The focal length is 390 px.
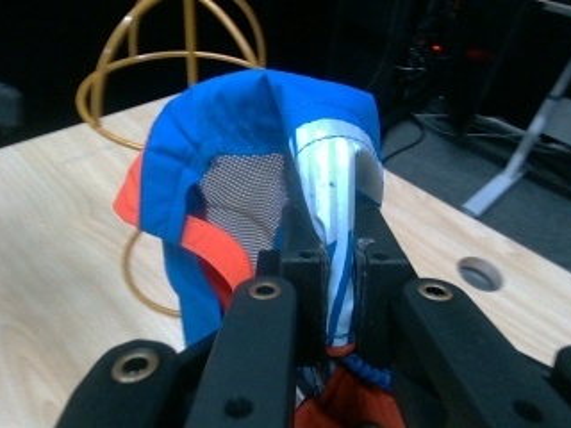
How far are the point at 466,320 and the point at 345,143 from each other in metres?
0.05

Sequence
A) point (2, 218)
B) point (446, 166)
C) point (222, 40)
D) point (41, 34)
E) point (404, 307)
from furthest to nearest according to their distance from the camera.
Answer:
point (446, 166) → point (222, 40) → point (41, 34) → point (2, 218) → point (404, 307)

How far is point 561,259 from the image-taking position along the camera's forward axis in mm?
1347

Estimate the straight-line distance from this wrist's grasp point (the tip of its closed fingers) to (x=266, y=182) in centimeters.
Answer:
3.2

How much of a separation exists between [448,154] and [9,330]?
180.4 centimetres

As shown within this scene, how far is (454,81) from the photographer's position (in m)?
1.79

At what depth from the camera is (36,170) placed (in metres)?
0.49

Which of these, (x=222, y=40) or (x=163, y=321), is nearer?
(x=163, y=321)

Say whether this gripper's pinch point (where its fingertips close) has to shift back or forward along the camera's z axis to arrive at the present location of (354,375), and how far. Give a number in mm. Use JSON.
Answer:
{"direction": "back", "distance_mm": 25}

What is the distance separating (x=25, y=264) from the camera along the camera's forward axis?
15.12 inches

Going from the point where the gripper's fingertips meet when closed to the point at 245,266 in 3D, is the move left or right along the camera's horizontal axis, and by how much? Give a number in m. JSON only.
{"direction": "left", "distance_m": 0.023}

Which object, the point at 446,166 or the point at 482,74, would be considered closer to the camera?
the point at 482,74

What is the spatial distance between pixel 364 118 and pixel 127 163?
1.551 ft

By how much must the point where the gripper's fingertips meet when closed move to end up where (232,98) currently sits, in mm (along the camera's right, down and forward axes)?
(-25, -41, 4)

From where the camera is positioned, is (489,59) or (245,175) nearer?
(245,175)

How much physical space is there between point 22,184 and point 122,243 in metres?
0.17

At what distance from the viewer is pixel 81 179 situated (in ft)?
1.60

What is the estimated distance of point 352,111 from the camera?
11.2 cm

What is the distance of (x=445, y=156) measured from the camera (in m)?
1.78

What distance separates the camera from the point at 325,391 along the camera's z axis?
88mm

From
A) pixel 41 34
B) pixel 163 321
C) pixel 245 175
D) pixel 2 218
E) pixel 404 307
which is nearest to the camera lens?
pixel 404 307

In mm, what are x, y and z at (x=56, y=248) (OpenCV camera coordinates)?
(-238, 36, 403)

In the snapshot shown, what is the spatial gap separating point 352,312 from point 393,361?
1.3 centimetres

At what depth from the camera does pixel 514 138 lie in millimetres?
1886

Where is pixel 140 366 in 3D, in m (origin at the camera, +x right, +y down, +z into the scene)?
(-0.022, 0.023, 0.059)

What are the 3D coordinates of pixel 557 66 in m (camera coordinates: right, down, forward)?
(0.999, -0.540, 1.402)

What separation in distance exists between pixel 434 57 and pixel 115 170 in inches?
68.89
